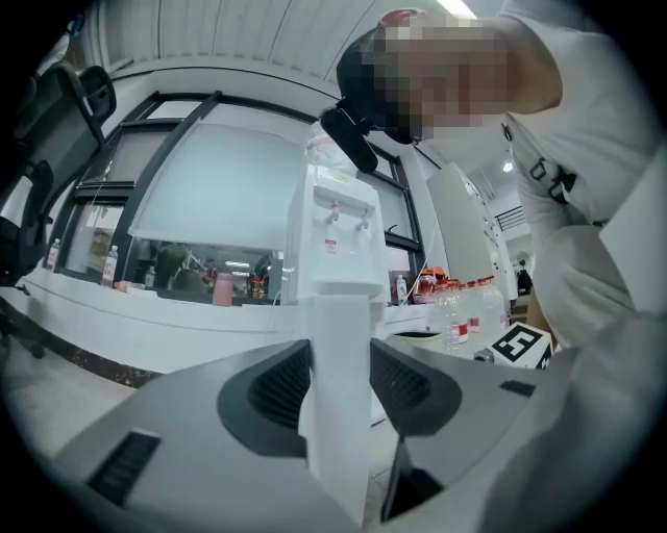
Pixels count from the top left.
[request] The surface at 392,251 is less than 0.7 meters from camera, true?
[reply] nope
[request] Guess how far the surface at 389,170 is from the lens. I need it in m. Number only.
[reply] 2.08
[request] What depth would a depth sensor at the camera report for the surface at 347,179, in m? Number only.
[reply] 0.52
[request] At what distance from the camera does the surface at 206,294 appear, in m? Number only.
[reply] 0.78
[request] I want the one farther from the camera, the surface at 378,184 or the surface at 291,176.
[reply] surface at 378,184
